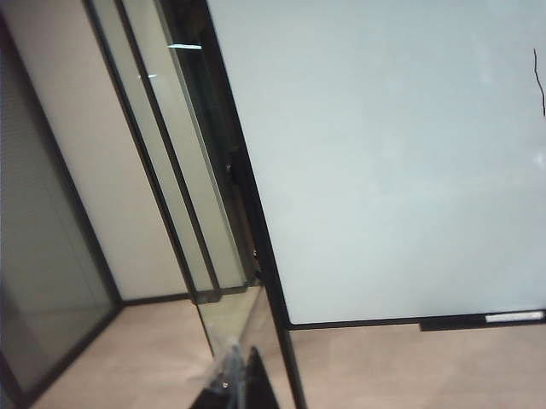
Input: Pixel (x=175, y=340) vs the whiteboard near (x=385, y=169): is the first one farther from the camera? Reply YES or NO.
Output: YES
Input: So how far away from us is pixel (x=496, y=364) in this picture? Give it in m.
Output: 1.57 m
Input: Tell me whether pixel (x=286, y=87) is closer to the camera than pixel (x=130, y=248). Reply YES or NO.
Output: YES
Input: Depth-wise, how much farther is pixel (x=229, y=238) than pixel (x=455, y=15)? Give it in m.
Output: 1.78 m
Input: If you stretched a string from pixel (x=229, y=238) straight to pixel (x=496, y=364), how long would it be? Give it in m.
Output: 1.54 m
